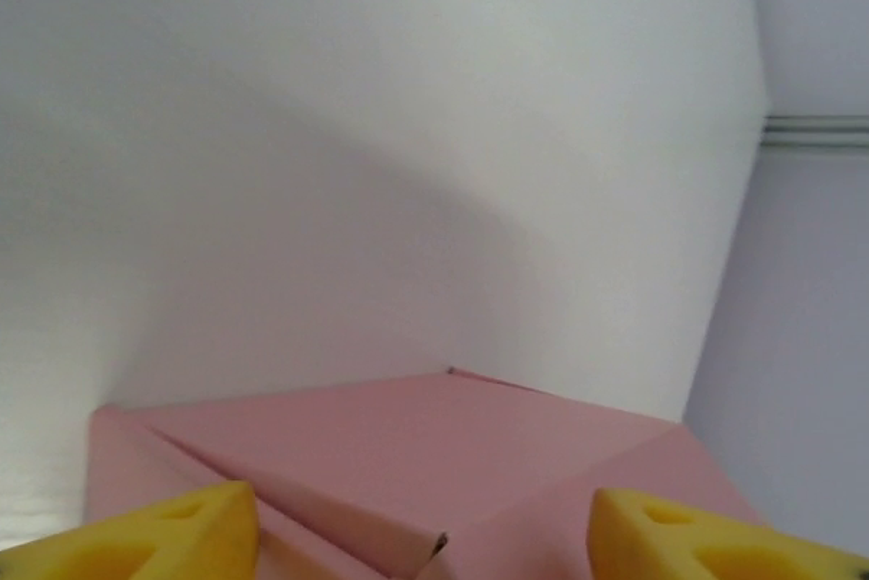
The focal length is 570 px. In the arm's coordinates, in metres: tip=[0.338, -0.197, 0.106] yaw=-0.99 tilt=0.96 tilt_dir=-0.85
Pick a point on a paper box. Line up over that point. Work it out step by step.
Paper box: pixel (401, 462)
Spot straight below the gripper: (435, 512)
Offset right in the image ≈ 0.013 m (as if seen from straight overhead; perspective puts the point's pixel left of the landing spot)
Offset up in the image ≈ -0.005 m (as if seen from straight overhead; perspective puts the point's pixel above the landing spot)
Image right, in the arm's axes = (cos(yaw), sin(yaw)) = (cos(-0.99), sin(-0.99)) = (0.549, -0.836)
Image up, in the arm's axes = (-sin(yaw), cos(yaw)) = (0.836, 0.549)
Move = offset right × image right + offset up × image up = 0.013 × (0.549, -0.836) + (-0.005) × (0.836, 0.549) = (0.003, -0.014) m
Goal = tip + move = (0.338, -0.197) + (0.003, -0.014) = (0.341, -0.211) m
Distance to move = √(0.003² + (-0.014)²) = 0.014 m
Lined up before moving (within 0.02 m)? 0.014 < 0.02, so yes
